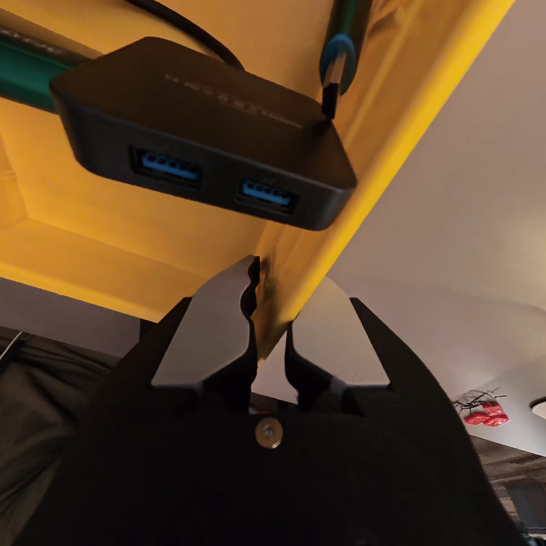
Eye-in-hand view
distance from camera to the spot at column 160, row 312?
A. 0.092 meters
B. 0.253 meters
C. 0.129 meters
D. 0.180 meters
D
I need the depth offset of the spot at column 8, row 309 relative to the spot at column 277, row 126, please.
A. 0.151 meters
B. 0.215 meters
B
Camera-to-spot at column 70, row 405 range?
A. 0.343 meters
B. 0.626 meters
A
What's the range from the camera to the spot at column 430, row 284?
A. 0.115 meters
B. 0.194 meters
B
